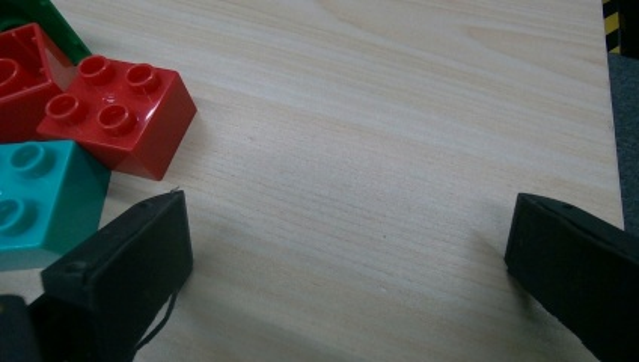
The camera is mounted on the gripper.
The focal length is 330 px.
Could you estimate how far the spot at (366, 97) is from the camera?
~12.6 centimetres
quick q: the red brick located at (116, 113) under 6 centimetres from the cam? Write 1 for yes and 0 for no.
0
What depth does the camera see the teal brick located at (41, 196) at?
~8.5 centimetres
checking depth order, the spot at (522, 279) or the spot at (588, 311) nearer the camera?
the spot at (588, 311)
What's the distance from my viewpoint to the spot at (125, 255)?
~5.9 centimetres
